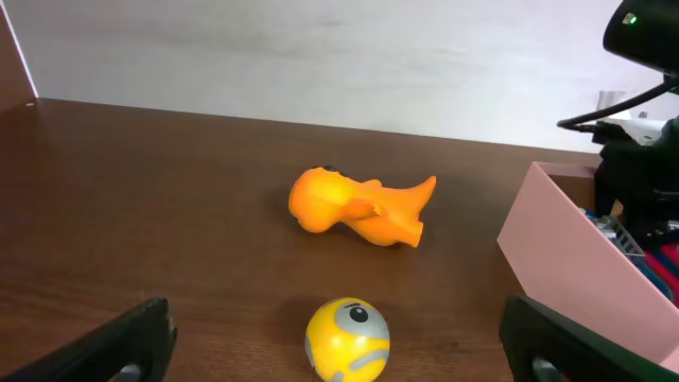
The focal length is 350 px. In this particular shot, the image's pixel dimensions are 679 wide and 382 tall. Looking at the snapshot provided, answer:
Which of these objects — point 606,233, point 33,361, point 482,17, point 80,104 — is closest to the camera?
point 33,361

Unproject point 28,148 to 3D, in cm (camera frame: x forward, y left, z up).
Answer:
(46.6, 42.9, 6.0)

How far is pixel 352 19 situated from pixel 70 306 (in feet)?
1.629

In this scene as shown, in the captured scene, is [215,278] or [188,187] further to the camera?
[188,187]

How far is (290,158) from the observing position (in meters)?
0.506

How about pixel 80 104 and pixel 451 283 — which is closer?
pixel 451 283

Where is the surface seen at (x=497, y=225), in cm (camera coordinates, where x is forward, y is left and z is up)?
(41.1, -18.6, -4.0)

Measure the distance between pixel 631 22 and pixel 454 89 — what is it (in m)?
0.339

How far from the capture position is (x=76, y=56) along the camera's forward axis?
0.576 meters

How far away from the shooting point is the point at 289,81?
1.908ft

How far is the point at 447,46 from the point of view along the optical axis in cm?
54.2

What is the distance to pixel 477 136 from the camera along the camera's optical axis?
24.47 inches

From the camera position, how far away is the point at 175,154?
485 millimetres

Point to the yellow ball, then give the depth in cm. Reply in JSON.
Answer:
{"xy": [349, 340], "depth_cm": 21.7}

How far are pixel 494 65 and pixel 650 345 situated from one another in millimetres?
468

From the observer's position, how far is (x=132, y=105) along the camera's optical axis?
2.024 ft

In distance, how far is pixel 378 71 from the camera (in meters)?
0.568

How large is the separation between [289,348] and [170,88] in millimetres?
521
